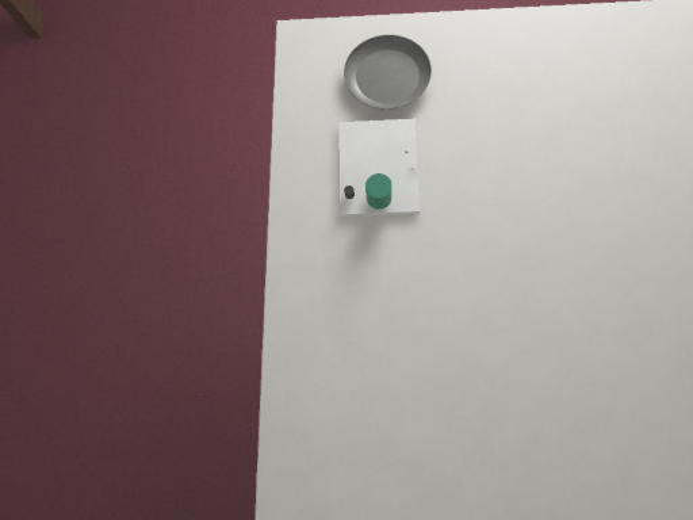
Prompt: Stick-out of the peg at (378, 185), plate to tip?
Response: Approximately 1.9 inches

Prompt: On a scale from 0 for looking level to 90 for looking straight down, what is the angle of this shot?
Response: Approximately 71 degrees

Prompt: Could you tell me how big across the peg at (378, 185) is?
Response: Approximately 1.8 inches

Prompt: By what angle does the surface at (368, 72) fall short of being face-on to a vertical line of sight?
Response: Approximately 0 degrees

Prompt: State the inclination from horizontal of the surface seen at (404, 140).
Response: Approximately 0 degrees

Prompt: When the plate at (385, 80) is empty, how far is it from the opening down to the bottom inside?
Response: Approximately 0.7 inches

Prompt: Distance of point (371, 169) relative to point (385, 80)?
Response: Approximately 7.9 inches

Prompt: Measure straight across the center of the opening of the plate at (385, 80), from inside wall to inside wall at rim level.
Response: Approximately 6.5 inches

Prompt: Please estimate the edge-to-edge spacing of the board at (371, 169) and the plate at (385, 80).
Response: Approximately 0.8 inches

